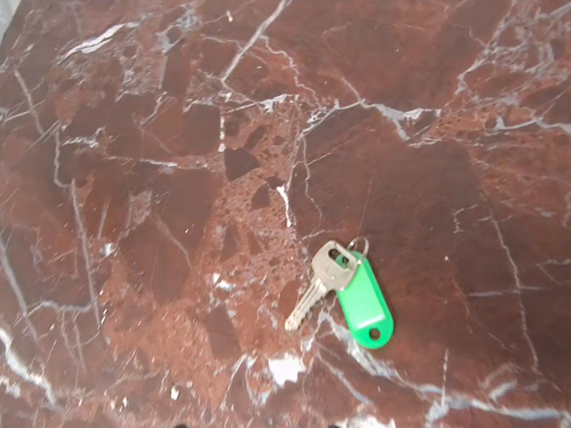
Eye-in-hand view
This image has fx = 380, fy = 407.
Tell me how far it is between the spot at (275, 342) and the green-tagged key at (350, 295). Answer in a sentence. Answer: Going straight from the spot at (275, 342) to the green-tagged key at (350, 295) covers 0.051m.
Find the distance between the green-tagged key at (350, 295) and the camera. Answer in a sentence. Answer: The photo places the green-tagged key at (350, 295) at a depth of 0.204m.
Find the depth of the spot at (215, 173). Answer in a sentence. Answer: In this image, the depth of the spot at (215, 173) is roughly 0.270m.
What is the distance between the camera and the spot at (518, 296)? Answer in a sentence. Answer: The distance between the camera and the spot at (518, 296) comes out to 0.179m.
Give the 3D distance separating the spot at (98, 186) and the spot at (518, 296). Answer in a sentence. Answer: In the real scene, the spot at (98, 186) and the spot at (518, 296) are separated by 0.309m, point to point.
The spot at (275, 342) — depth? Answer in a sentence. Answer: Measured from the camera, the spot at (275, 342) is 0.216m away.
